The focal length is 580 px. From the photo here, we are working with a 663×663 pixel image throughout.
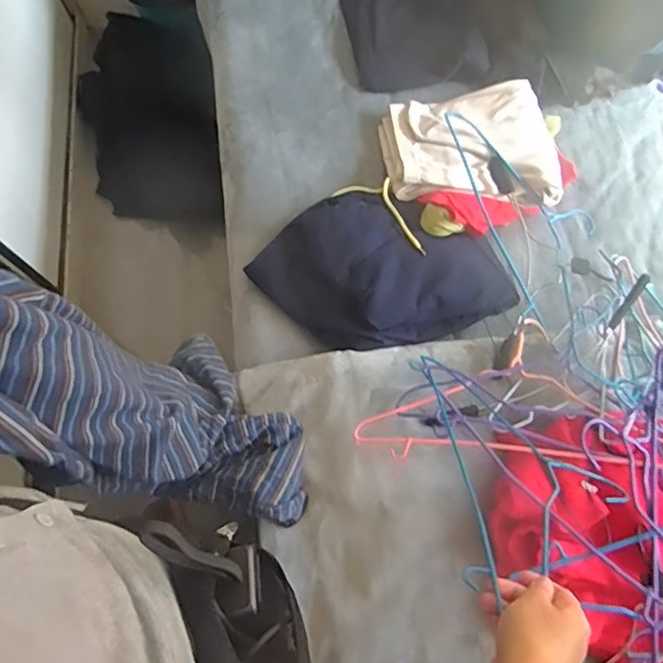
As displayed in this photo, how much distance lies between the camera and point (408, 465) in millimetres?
784

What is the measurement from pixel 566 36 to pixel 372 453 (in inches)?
30.84

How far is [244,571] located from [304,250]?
0.541 meters

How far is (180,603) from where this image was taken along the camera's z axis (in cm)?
42.2

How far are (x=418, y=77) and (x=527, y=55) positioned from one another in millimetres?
195

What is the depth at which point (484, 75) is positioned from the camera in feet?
3.412

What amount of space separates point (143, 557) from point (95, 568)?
0.066 metres

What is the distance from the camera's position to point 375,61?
3.587ft

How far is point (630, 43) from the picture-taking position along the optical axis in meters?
0.956

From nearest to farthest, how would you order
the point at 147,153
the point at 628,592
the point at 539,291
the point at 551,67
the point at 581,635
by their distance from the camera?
the point at 581,635
the point at 628,592
the point at 539,291
the point at 551,67
the point at 147,153

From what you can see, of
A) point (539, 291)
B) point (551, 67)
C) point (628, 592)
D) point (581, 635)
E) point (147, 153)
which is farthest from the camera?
point (147, 153)

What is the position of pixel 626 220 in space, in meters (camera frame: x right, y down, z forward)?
(0.502, -0.188, 0.970)

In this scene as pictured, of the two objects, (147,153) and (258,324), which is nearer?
(258,324)

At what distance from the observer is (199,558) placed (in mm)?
423

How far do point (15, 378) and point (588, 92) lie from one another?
3.344ft

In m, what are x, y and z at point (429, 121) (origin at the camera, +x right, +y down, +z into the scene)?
(0.173, -0.371, 1.010)

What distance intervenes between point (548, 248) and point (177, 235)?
0.973 m

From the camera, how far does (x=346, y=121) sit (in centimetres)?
105.6

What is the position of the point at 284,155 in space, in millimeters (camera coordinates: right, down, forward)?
(-83, -311, 1023)

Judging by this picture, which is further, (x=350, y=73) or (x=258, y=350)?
(x=350, y=73)

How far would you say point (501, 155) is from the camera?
97.7cm

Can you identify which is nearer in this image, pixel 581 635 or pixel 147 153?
pixel 581 635

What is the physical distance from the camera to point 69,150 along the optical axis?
1427mm
